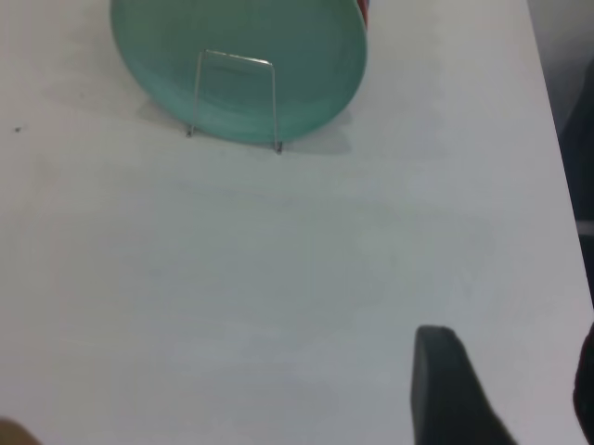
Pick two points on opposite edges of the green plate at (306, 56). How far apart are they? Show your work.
True size ≈ 20.1 cm
Edges: (134, 76), (362, 76)
Size in the image = 362 - 134 = 228 px
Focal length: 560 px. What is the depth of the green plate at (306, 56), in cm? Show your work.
Distance from the camera = focal length * true size / size in the image = 560 * 20.1 / 228 = 49.4 cm
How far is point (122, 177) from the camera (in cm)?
49.2
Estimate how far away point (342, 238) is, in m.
0.49
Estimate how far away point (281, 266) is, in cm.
46.7
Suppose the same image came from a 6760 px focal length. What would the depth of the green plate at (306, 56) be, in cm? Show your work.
Distance from the camera = focal length * true size / size in the image = 6760 * 20.1 / 228 = 595.9 cm
